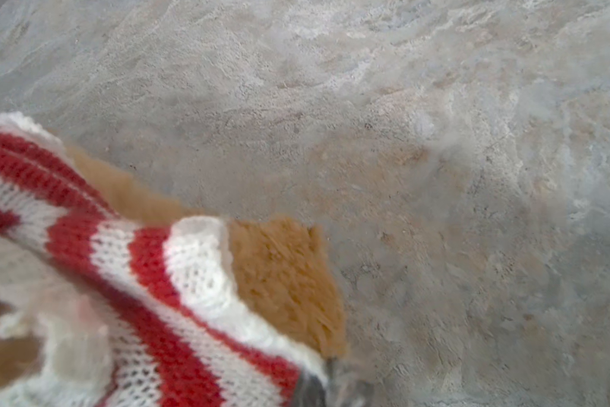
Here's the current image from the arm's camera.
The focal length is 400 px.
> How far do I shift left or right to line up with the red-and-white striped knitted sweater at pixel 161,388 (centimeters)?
left by 3.9
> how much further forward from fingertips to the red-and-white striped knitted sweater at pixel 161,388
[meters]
0.006
